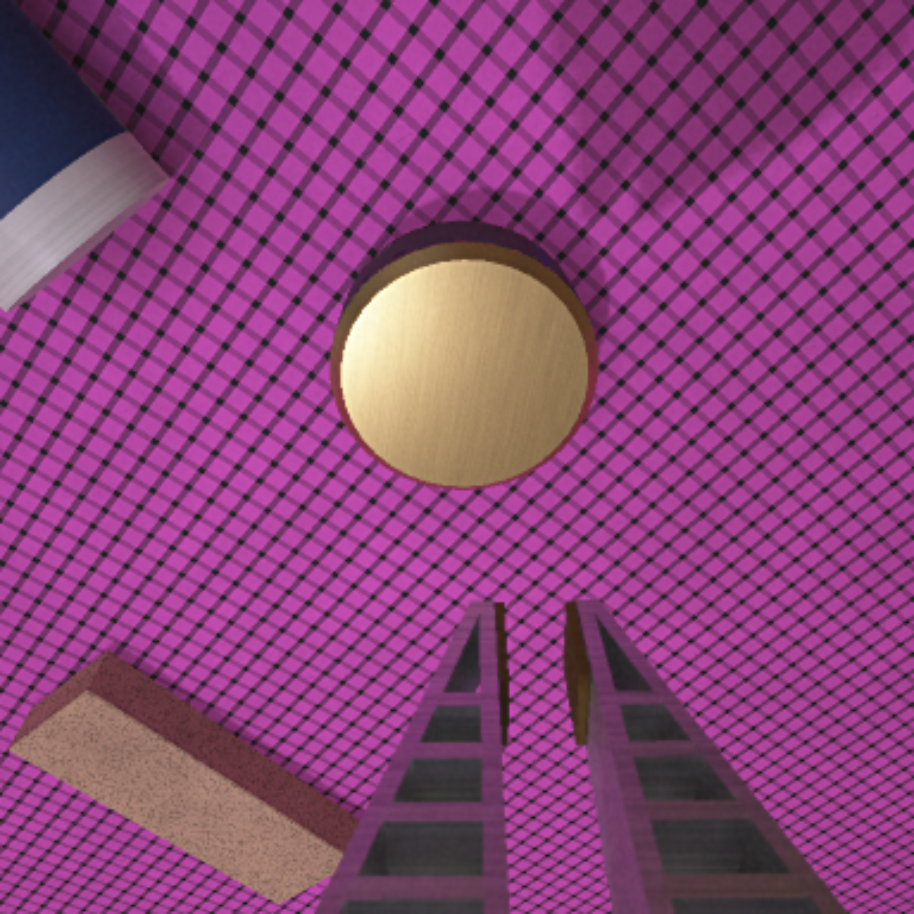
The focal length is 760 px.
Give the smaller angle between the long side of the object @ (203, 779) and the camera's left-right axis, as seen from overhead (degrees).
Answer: about 51°
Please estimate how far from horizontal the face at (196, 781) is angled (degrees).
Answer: about 0°
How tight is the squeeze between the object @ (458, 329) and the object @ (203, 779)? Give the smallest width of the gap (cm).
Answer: about 16.7 cm
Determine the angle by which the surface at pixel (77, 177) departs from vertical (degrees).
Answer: about 44°
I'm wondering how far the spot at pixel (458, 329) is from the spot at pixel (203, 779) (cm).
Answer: about 24.5 cm
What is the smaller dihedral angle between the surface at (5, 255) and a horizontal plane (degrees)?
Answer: about 8°
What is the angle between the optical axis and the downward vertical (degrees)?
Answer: about 30°
